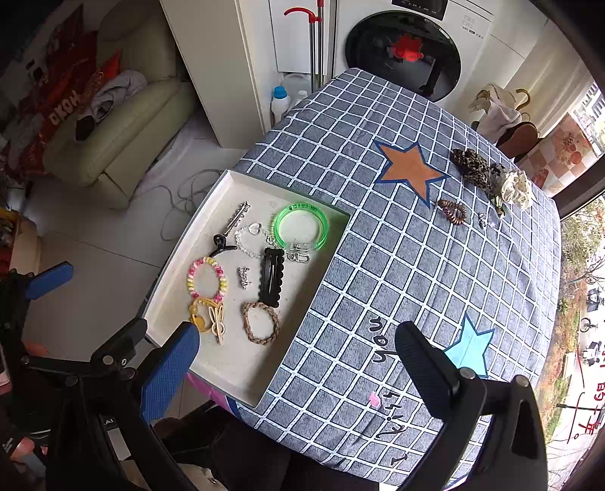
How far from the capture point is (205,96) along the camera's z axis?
2.456 ft

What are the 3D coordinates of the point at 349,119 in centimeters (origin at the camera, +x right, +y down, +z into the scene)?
(10.8, -28.1, 40.7)

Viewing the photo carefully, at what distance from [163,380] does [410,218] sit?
0.382 meters

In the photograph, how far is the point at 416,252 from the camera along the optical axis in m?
0.331

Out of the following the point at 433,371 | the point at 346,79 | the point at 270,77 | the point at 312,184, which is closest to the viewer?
the point at 433,371

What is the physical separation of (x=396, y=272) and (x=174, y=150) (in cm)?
131.4

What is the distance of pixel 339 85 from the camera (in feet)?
1.471

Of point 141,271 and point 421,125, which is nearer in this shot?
point 421,125

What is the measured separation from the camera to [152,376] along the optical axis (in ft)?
0.228

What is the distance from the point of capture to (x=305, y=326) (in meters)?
0.310

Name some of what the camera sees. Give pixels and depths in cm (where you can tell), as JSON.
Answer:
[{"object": "pink-and-yellow bead bracelet", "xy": [207, 277]}, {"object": "green bangle", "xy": [301, 225]}, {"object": "braided brown tie", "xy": [260, 322]}, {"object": "white tray", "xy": [177, 272], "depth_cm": 33.6}, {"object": "washing machine", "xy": [409, 48]}, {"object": "yellow hair tie", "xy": [207, 315]}]

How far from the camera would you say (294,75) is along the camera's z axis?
889mm

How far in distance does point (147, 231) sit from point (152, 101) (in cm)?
63.2

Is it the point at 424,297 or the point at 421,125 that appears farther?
the point at 421,125

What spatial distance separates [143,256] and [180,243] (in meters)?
0.857

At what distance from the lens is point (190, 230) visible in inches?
12.96

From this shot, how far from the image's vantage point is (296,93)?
2.952 ft

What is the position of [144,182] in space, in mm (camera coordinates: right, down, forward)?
(-849, -416, 1048)
